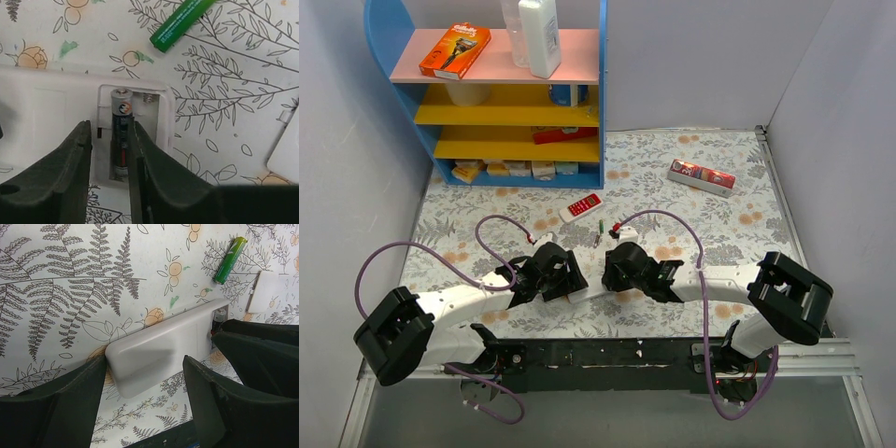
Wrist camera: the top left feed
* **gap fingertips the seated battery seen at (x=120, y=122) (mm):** 6
